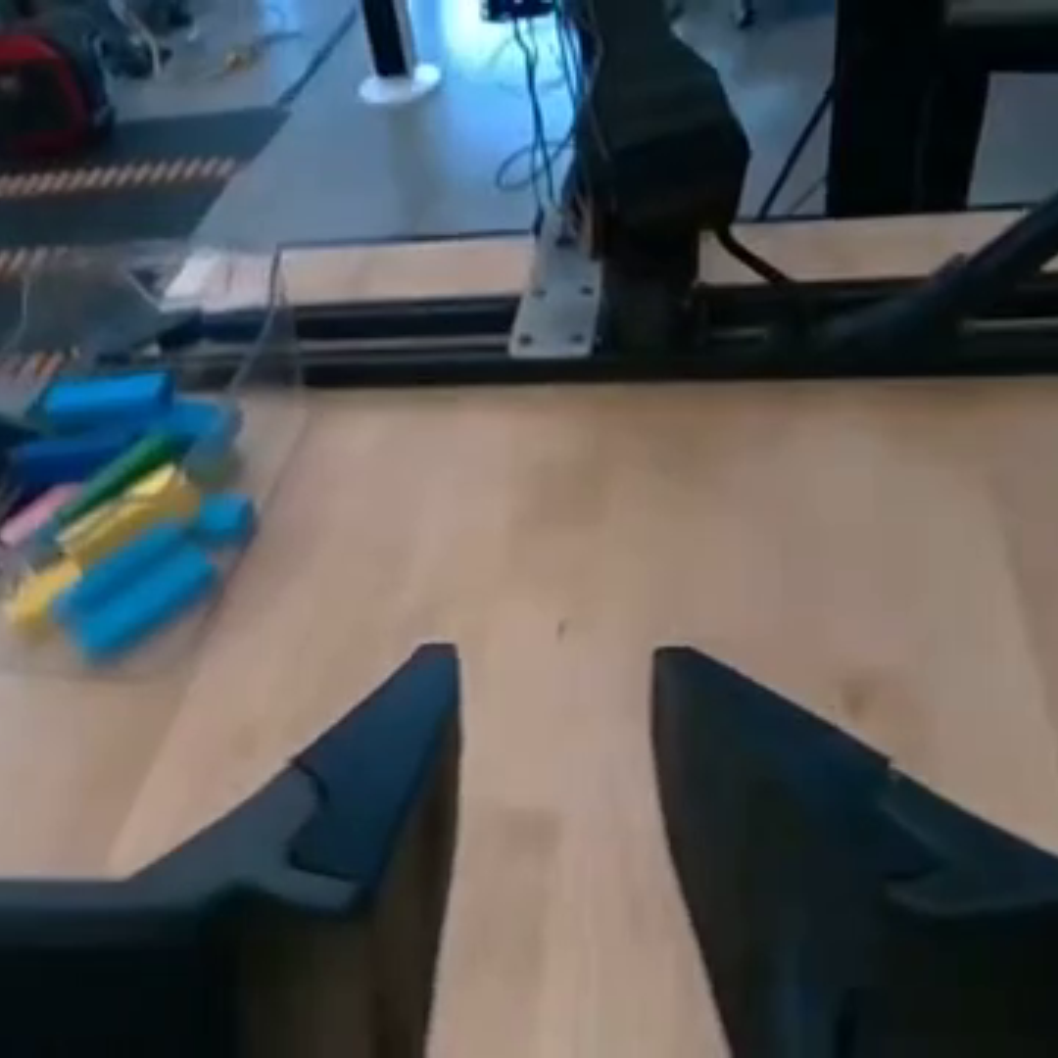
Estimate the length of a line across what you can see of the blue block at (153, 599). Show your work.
Real size ≈ 7.6 cm
Endpoints: (80, 649), (209, 562)
Size in the image = √((209 − 80)² + (649 − 562)²) = 156 px
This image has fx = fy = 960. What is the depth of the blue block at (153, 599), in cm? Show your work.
Distance = focal length × real size ÷ size in the image = 960 × 7.6 ÷ 156 = 46.8 cm
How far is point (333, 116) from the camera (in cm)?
322.7
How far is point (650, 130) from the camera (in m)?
0.463
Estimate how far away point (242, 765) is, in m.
0.421
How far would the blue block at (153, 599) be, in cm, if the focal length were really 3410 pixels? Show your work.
Distance = focal length × real size ÷ size in the image = 3410 × 7.6 ÷ 156 = 166.1 cm
